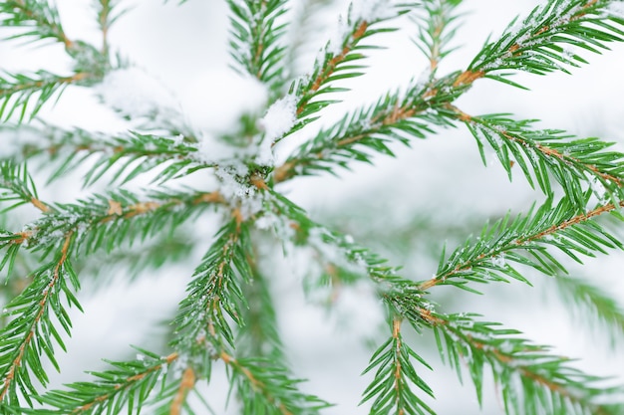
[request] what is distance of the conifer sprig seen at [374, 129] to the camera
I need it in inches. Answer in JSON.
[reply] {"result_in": 13.3}
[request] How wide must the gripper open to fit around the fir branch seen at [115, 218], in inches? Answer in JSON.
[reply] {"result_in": 1.0}
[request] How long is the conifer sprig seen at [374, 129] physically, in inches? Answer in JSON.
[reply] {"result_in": 3.8}
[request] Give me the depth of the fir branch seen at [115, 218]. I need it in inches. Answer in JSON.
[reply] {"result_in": 13.7}
